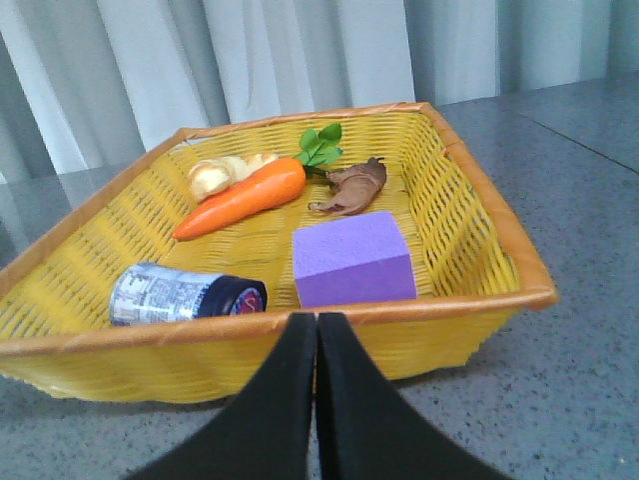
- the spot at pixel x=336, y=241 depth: 11 in
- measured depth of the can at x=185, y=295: 11 in
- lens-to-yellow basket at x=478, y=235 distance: 11 in
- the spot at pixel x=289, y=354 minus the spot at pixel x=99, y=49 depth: -23 in
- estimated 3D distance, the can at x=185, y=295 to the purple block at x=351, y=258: 4 in
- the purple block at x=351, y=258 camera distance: 10 in
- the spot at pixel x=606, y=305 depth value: 12 in
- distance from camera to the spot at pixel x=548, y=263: 14 in
